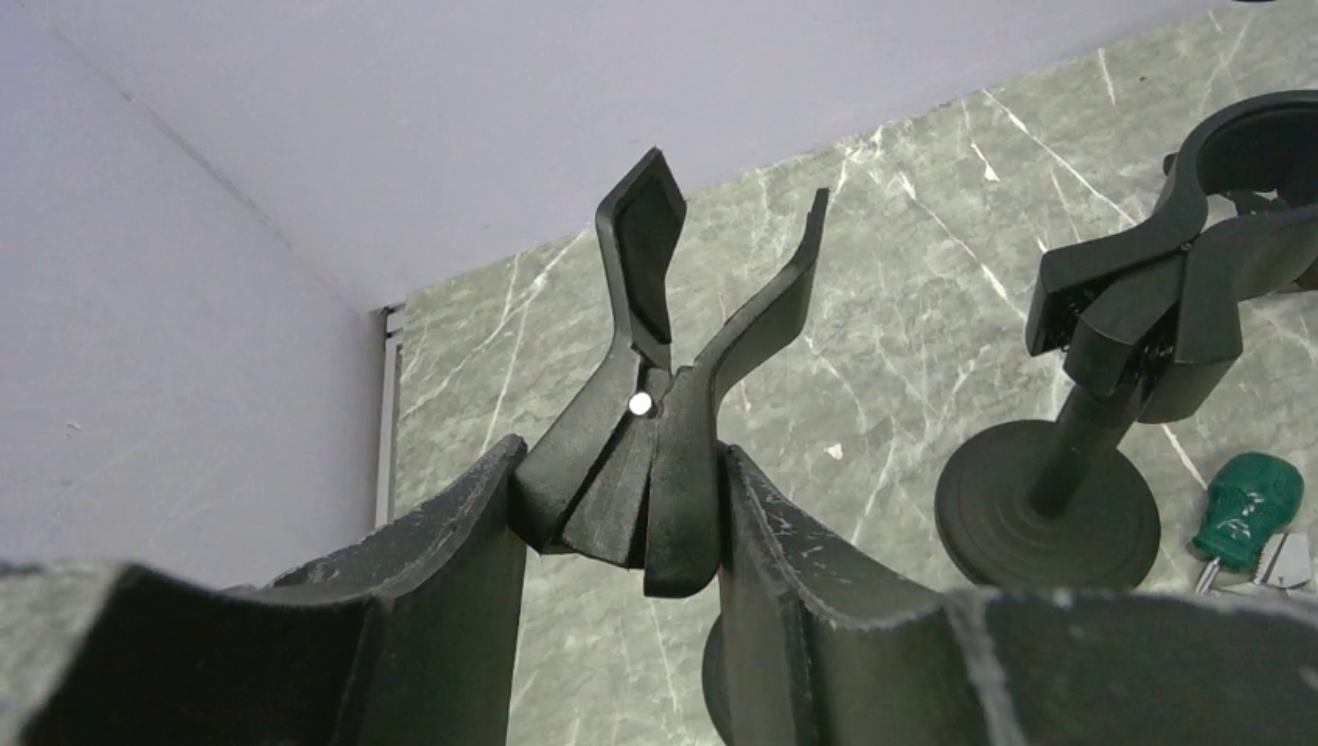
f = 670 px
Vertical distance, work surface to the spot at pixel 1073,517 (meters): 0.02
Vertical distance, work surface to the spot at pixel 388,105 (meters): 0.16
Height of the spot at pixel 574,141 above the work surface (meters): 0.08
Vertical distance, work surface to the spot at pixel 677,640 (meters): 0.00
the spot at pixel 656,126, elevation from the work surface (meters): 0.07
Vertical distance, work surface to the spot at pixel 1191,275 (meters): 0.24
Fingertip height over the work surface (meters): 0.28
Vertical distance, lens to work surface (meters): 0.41
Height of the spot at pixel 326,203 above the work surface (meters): 0.11
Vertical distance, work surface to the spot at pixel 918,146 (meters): 0.00
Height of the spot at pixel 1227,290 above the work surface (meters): 0.23
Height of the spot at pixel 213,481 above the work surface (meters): 0.11
